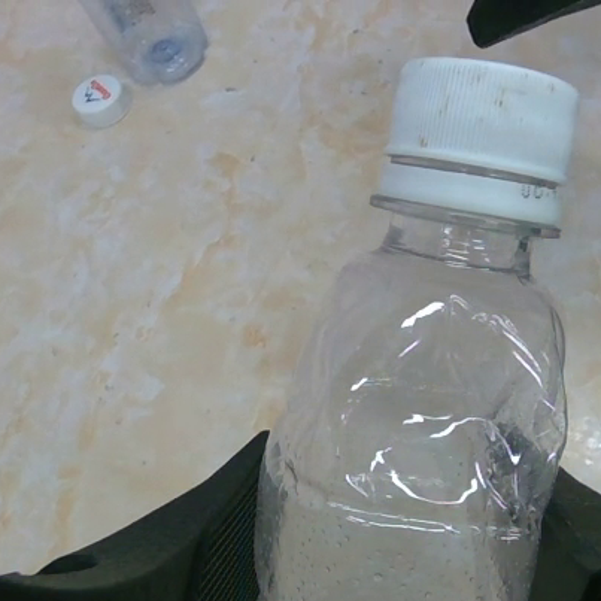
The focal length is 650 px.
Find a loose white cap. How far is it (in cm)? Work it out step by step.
Location: (99, 100)
Edge pixels: (80, 121), (119, 82)
Size in the image = sqrt((119 - 80)**2 + (121 - 82)**2) = 55 px
Real size ~ 3.3 cm
Distance from the camera = focal length * real size / size in the image = 650 * 3.3 / 55 = 39.0 cm
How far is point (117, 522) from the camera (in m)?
0.277
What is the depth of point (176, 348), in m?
0.310
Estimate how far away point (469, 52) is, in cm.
36.4
